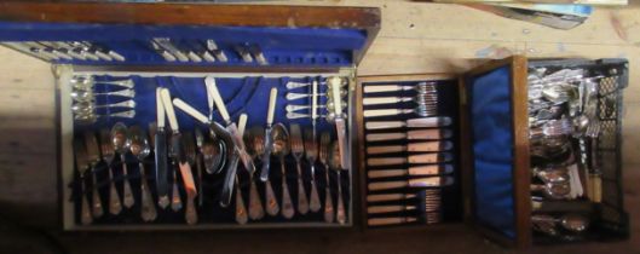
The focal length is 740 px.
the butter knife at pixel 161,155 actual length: 0.2 m
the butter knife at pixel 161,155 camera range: 1.5 m
